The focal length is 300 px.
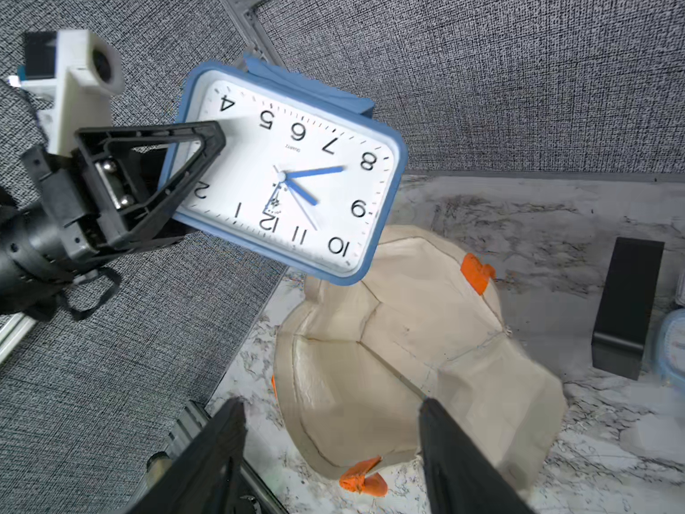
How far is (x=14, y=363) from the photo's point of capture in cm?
51.8

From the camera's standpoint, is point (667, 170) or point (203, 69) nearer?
point (203, 69)

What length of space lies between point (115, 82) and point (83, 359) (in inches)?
23.84

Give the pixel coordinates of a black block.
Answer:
(626, 303)

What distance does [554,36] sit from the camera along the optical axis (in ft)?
1.41

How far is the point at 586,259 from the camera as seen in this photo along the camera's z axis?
506 millimetres

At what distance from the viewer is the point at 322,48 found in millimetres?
657

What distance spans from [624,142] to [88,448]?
1138 millimetres

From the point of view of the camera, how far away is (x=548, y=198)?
0.59 metres

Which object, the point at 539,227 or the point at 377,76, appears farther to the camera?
the point at 377,76

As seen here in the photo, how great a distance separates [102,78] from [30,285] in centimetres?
13.8

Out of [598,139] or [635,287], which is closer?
[635,287]

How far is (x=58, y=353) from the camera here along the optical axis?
558mm

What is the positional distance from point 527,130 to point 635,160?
164 millimetres

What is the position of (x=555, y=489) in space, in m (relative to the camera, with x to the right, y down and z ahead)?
(0.261, 0.265, 0.388)

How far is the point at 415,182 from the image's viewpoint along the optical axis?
793 millimetres

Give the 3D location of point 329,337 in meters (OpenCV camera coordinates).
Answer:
(-0.022, 0.117, 0.475)

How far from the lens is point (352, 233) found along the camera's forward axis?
0.21 meters

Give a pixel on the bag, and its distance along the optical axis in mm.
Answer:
(402, 350), 516 mm
